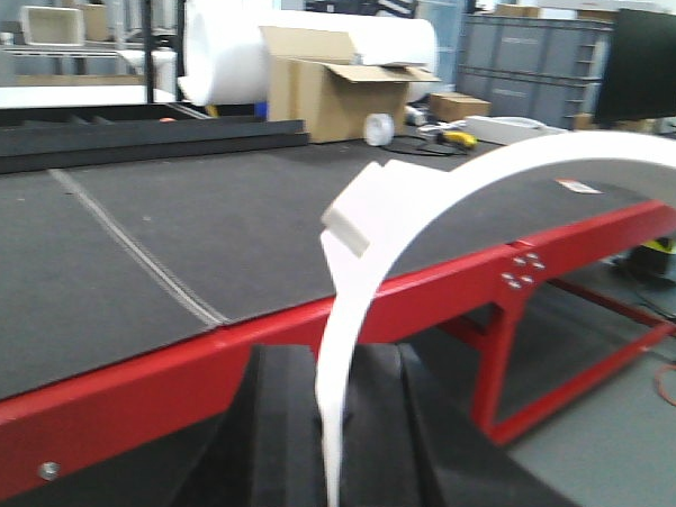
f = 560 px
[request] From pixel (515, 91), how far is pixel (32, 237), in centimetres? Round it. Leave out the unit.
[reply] 197
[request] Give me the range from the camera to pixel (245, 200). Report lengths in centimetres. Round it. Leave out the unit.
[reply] 124
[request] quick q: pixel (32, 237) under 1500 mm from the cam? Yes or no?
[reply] yes
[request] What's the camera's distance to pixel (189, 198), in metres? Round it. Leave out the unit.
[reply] 1.23
